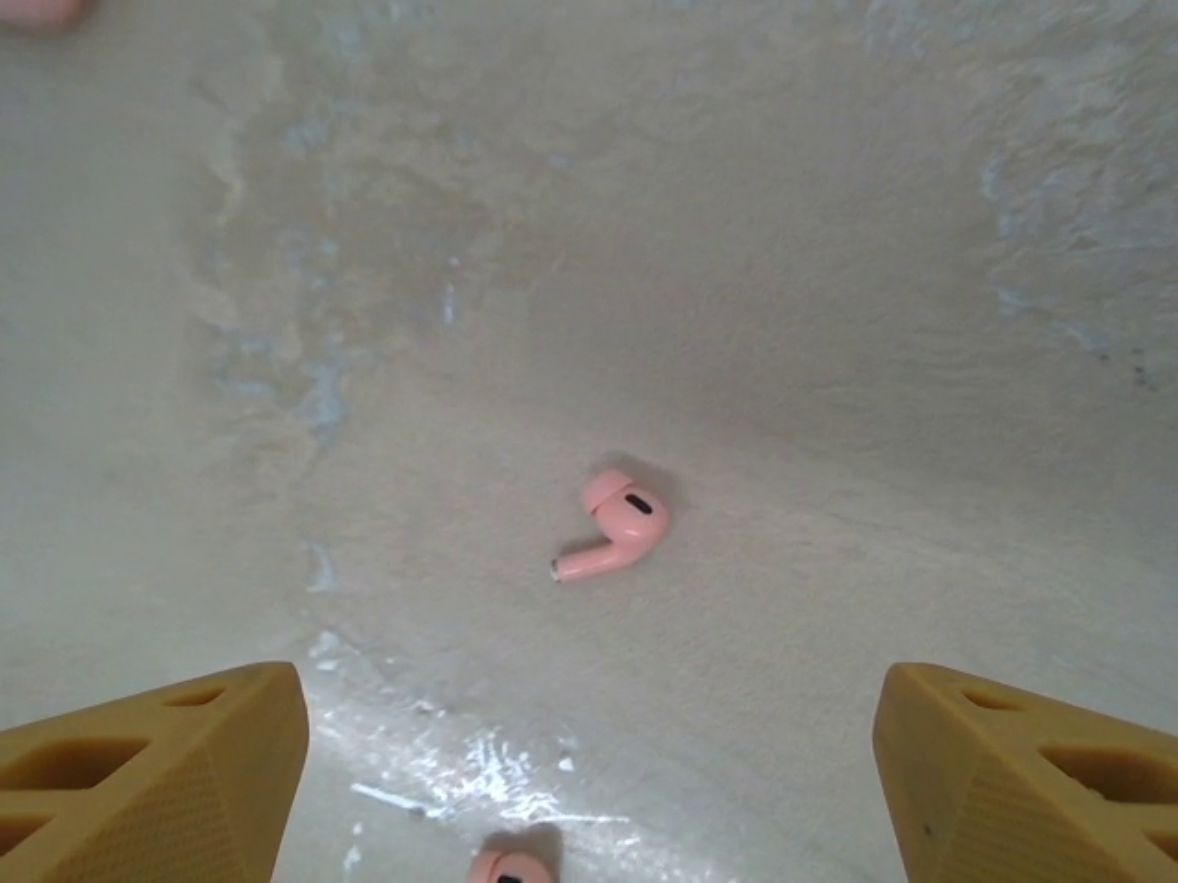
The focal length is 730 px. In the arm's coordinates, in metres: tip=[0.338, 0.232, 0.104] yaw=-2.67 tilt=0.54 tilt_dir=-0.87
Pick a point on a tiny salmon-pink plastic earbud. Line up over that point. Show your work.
Tiny salmon-pink plastic earbud: pixel (632, 516)
Going straight down, the gripper lands at: (641, 592)
Offset right in the image: about -0.001 m
Offset up in the image: about 0.020 m
Image right, in the arm's axes = (cos(yaw), sin(yaw)) = (cos(-2.67), sin(-2.67)) = (-0.891, -0.454)
Image up, in the arm's axes = (-sin(yaw), cos(yaw)) = (0.454, -0.891)
Move = offset right * image right + offset up * image up = -0.001 * (-0.891, -0.454) + 0.020 * (0.454, -0.891) = (0.010, -0.017) m
Goal = tip + move = (0.338, 0.232) + (0.010, -0.017) = (0.348, 0.215) m
Length of the move = sqrt(0.010^2 + (-0.017)^2) = 0.01972 m
Already lined up (within 0.02 m)? 0.01972 < 0.02, so yes
